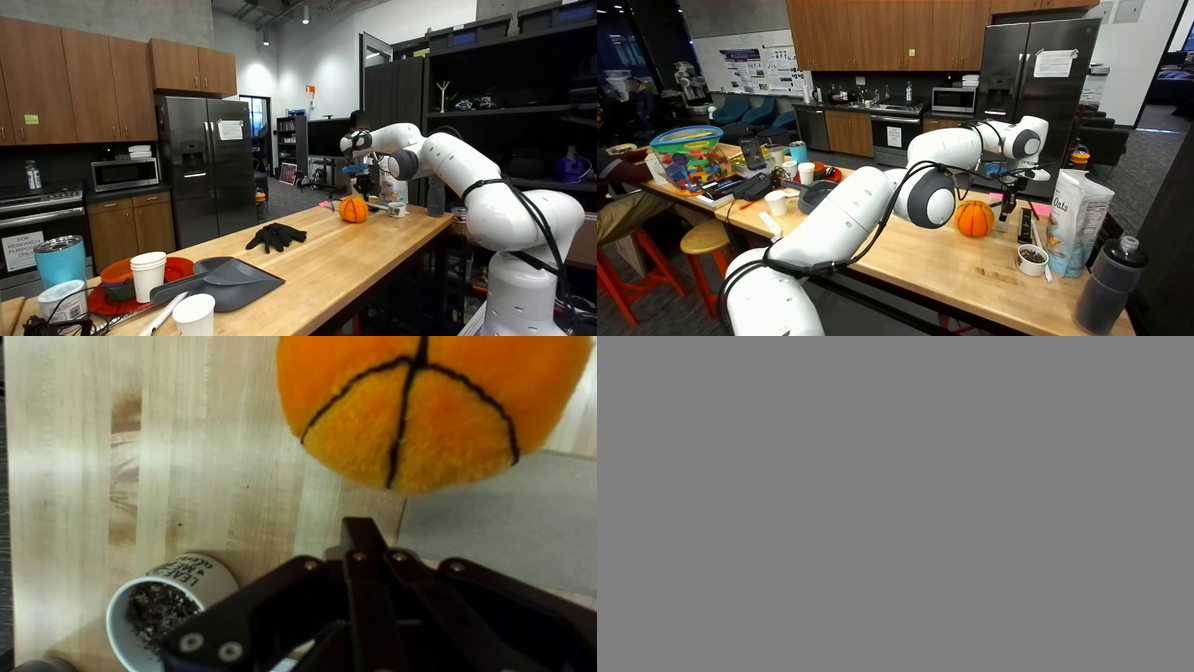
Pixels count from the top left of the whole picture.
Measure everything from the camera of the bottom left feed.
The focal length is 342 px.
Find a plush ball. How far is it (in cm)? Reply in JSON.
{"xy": [429, 410], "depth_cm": 12.3}
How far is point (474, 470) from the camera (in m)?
0.138
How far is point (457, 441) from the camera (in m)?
0.128
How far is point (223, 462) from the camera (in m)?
0.254
